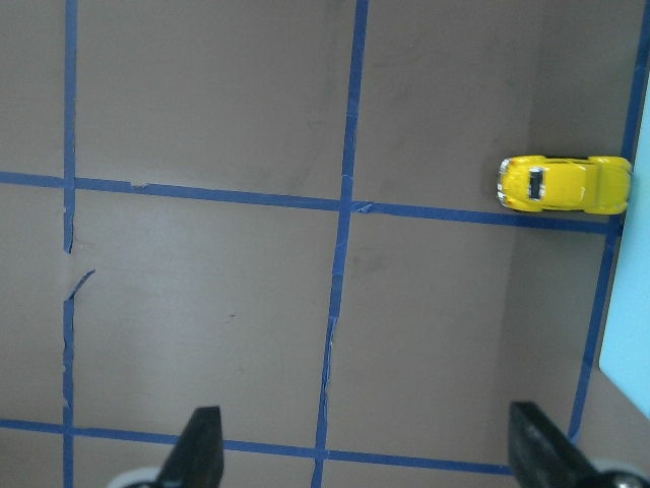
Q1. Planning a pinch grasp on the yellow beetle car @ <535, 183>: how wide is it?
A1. 43 millimetres

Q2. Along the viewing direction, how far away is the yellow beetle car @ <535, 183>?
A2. 382 millimetres

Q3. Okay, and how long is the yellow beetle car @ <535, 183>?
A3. 108 millimetres

